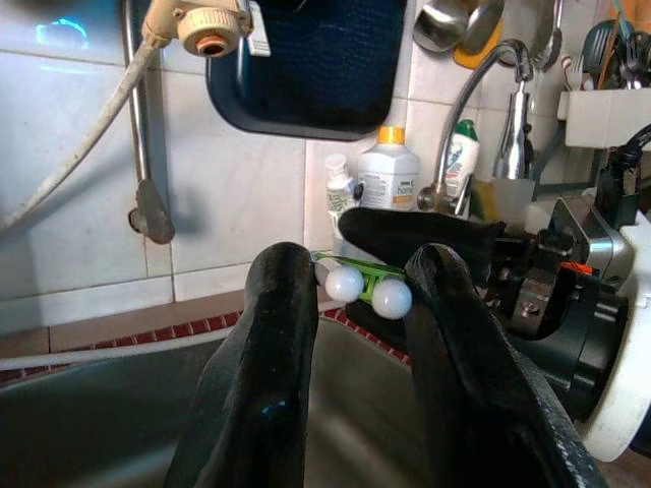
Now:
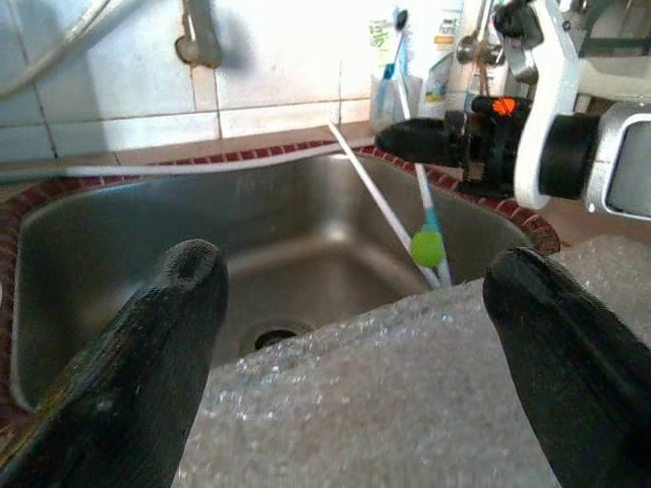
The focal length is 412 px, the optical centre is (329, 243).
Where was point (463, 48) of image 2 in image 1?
[423, 197]
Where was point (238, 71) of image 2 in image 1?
[195, 235]
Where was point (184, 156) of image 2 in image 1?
[127, 332]
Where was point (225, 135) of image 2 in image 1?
[179, 299]
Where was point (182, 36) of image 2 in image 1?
[136, 208]
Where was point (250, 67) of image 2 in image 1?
[208, 230]
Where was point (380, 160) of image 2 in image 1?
[343, 325]
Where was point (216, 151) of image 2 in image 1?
[164, 324]
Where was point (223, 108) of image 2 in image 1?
[178, 271]
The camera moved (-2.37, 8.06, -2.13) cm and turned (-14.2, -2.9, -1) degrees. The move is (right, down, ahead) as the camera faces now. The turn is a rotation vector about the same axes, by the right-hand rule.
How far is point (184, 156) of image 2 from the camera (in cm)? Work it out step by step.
In image 1: (127, 332)
Lens distortion: small
Without the rotation = (127, 332) rotated by (14.2, 2.9, 1) degrees = (156, 225)
Disparity in y = 225 - 156 = 69 px
Pixels from centre = 225 - 243 = -18 px
Depth = (focal length * move down - pixels from centre * move ahead) / disparity = (412 * 8.06 - (-18) * (-2.13)) / 69 = (3320.72 - 38.34) / 69 = 3282.38 / 69 = 47.6 cm
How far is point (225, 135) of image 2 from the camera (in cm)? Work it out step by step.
In image 1: (179, 299)
Lens distortion: small
Without the rotation = (179, 299) rotated by (14.2, 2.9, 1) degrees = (203, 194)
Disparity in y = 194 - 135 = 59 px
Pixels from centre = 194 - 243 = -49 px
Depth = (focal length * move down - pixels from centre * move ahead) / disparity = (412 * 8.06 - (-49) * (-2.13)) / 59 = (3320.72 - 104.37) / 59 = 3216.35 / 59 = 54.5 cm
